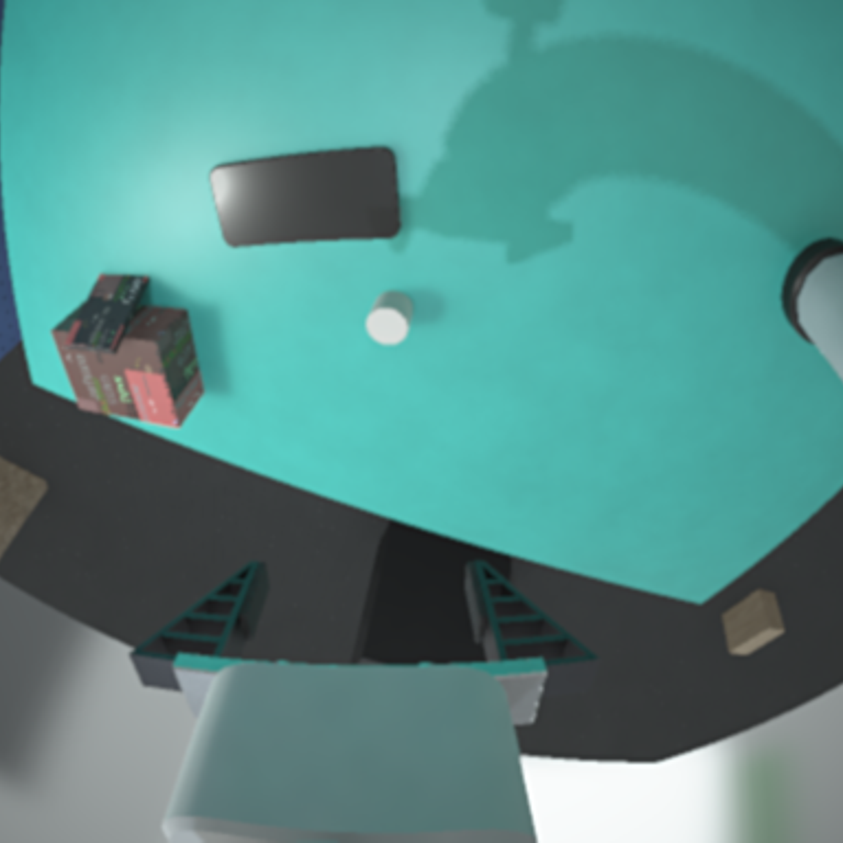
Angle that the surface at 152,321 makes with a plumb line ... 0 deg
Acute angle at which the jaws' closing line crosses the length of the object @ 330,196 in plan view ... 4 deg
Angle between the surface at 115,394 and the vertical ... 90 deg
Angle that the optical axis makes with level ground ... 49 deg
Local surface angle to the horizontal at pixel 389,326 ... 1 deg
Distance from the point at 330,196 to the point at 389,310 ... 3.7 inches
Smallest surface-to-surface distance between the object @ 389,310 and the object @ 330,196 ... 1.7 inches
